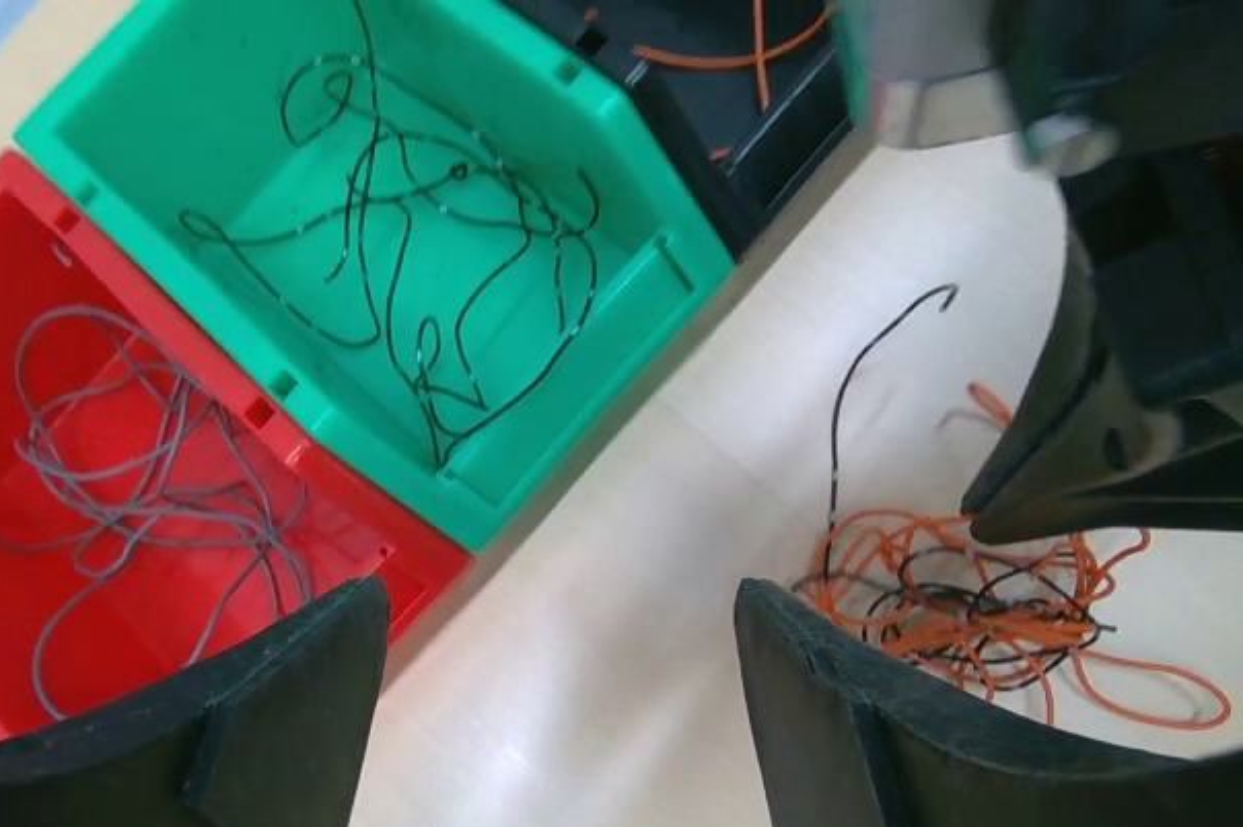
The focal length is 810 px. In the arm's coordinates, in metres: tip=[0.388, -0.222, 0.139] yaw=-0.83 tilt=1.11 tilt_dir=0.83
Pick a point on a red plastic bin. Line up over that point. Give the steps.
Red plastic bin: at (15, 256)
Where the gripper would land: (638, 628)
Gap right in the picture ≈ -0.183 m
Gap up in the picture ≈ 0.112 m
Picture right, in the arm's axes = (cos(yaw), sin(yaw)) = (cos(-0.83), sin(-0.83)) = (0.675, -0.738)
Picture up, in the arm's axes = (-sin(yaw), cos(yaw)) = (0.738, 0.675)
Move = gap right × picture right + gap up × picture up = -0.183 × (0.675, -0.738) + 0.112 × (0.738, 0.675) = (-0.041, 0.211) m
Goal = tip + move = (0.388, -0.222) + (-0.041, 0.211) = (0.347, -0.011) m
Distance to move = √((-0.041)² + 0.211²) = 0.215 m
Already lined up (within 0.02 m)? 0.215 ≥ 0.02, so no
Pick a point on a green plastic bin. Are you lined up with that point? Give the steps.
Green plastic bin: at (161, 128)
Where the gripper would land: (638, 628)
Gap right in the picture ≈ -0.144 m
Gap up in the picture ≈ 0.158 m
Picture right, in the arm's axes = (cos(yaw), sin(yaw)) = (cos(-0.83), sin(-0.83)) = (0.675, -0.738)
Picture up, in the arm's axes = (-sin(yaw), cos(yaw)) = (0.738, 0.675)
Move = gap right × picture right + gap up × picture up = -0.144 × (0.675, -0.738) + 0.158 × (0.738, 0.675) = (0.019, 0.213) m
Goal = tip + move = (0.388, -0.222) + (0.019, 0.213) = (0.407, -0.009) m
Distance to move = √(0.019² + 0.213²) = 0.214 m
Lined up (within 0.02 m)? 0.214 ≥ 0.02, so no
